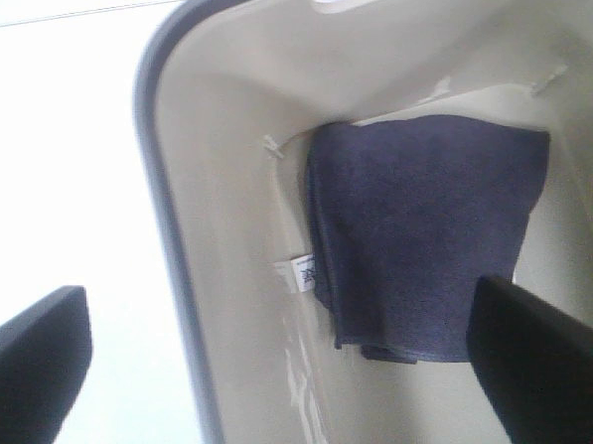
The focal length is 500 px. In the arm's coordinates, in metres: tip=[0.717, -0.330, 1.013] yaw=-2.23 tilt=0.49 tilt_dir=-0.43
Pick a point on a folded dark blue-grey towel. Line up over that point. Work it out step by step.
Folded dark blue-grey towel: pixel (424, 230)
Spot straight below the gripper: (306, 267)
Gap right in the picture ≈ 0.080 m
Gap up in the picture ≈ 0.026 m
Picture right, in the arm's axes = (cos(yaw), sin(yaw)) = (cos(-2.23), sin(-2.23)) = (-0.612, -0.790)
Picture up, in the arm's axes = (-sin(yaw), cos(yaw)) = (0.790, -0.612)
Move = gap right · picture right + gap up · picture up = 0.080 · (-0.612, -0.790) + 0.026 · (0.790, -0.612) = (-0.028, -0.079) m
Goal = tip + move = (0.717, -0.330) + (-0.028, -0.079) = (0.689, -0.409) m
Length of the move = √((-0.028)² + (-0.079)²) = 0.084 m
Already lined up (within 0.02 m)? 0.084 ≥ 0.02, so no
